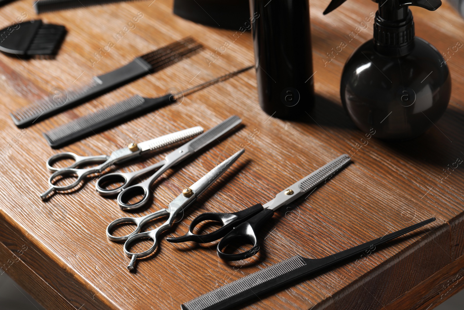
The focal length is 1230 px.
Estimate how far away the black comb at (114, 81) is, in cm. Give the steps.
Edges: (13, 120), (197, 43)
Real size ~ 20.6 cm
Apparent size = sqrt((197 - 13)**2 + (120 - 43)**2) = 199 px
Depth = focal length * real size / apparent size = 1230 * 20.6 / 199 = 127.3 cm
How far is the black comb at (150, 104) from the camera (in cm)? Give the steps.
Edges: (49, 145), (252, 66)
Real size ~ 21.5 cm
Apparent size = sqrt((252 - 49)**2 + (145 - 66)**2) = 218 px
Depth = focal length * real size / apparent size = 1230 * 21.5 / 218 = 121.3 cm
